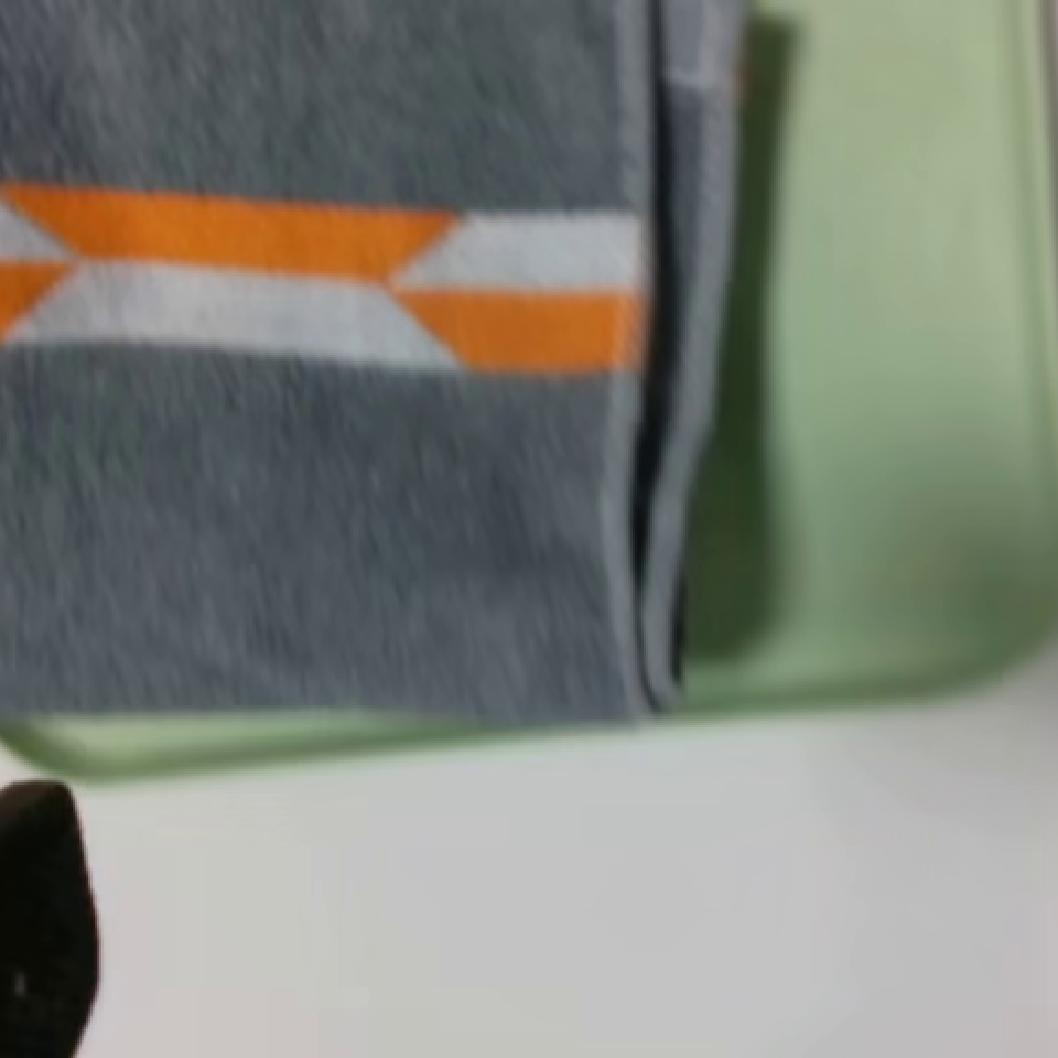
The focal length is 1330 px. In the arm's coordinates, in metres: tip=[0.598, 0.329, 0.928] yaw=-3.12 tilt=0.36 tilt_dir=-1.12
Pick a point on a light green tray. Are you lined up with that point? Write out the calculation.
Light green tray: at (891, 530)
Going straight down, the gripper lands at: (726, 604)
Error right in the picture ~ 0.035 m
Error up in the picture ~ 0.016 m
Picture right, in the arm's axes = (cos(yaw), sin(yaw)) = (cos(-3.12), sin(-3.12)) = (-1.000, -0.022)
Picture up, in the arm's axes = (-sin(yaw), cos(yaw)) = (0.022, -1.000)
Move = error right * picture right + error up * picture up = 0.035 * (-1.000, -0.022) + 0.016 * (0.022, -1.000) = (-0.035, -0.017) m
Goal = tip + move = (0.598, 0.329) + (-0.035, -0.017) = (0.563, 0.312) m
Length of the move = sqrt((-0.035)**2 + (-0.017)**2) = 0.039 m
Lined up (within 0.02 m)? 0.039 >= 0.02, so no
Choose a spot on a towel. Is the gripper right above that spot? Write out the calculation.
Towel: at (298, 318)
Going straight down, the gripper lands at: (726, 604)
Error right in the picture ~ -0.083 m
Error up in the picture ~ 0.061 m
Picture right, in the arm's axes = (cos(yaw), sin(yaw)) = (cos(-3.12), sin(-3.12)) = (-1.000, -0.022)
Picture up, in the arm's axes = (-sin(yaw), cos(yaw)) = (0.022, -1.000)
Move = error right * picture right + error up * picture up = -0.083 * (-1.000, -0.022) + 0.061 * (0.022, -1.000) = (0.084, -0.059) m
Goal = tip + move = (0.598, 0.329) + (0.084, -0.059) = (0.682, 0.270) m
Length of the move = sqrt(0.084**2 + (-0.059)**2) = 0.103 m
Lined up (within 0.02 m)? 0.103 >= 0.02, so no
